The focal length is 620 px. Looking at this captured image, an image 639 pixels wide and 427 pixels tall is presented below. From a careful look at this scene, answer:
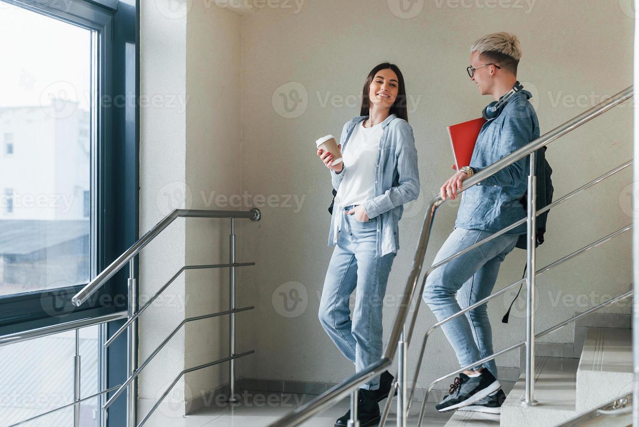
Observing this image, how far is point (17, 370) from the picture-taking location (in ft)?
8.84

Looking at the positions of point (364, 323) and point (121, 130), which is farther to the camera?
point (121, 130)

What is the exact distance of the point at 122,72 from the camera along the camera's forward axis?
313cm

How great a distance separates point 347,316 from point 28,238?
1.44m

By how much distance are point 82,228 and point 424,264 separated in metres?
1.72

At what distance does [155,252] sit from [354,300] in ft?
3.55

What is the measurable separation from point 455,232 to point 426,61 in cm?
127

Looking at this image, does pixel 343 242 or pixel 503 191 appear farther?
pixel 343 242

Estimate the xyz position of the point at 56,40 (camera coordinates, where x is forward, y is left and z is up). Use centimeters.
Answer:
(287, 121, 80)

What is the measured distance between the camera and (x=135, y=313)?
2.74 metres

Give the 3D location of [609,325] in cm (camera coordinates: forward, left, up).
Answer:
(279, -130, -50)

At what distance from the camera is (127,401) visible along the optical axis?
2785mm

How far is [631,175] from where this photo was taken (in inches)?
114

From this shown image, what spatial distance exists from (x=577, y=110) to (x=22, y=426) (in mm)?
2957

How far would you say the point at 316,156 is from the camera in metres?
3.42

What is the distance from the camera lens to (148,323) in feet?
10.2

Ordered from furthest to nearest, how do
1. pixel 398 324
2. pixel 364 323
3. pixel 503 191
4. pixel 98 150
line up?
pixel 98 150 > pixel 364 323 > pixel 503 191 > pixel 398 324

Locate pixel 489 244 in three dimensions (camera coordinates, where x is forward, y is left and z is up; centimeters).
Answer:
(220, -60, -11)

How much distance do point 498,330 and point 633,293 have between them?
2546 mm

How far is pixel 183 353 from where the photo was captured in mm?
3057

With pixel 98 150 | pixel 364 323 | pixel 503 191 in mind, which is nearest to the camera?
pixel 503 191

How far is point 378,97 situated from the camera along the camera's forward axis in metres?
2.67
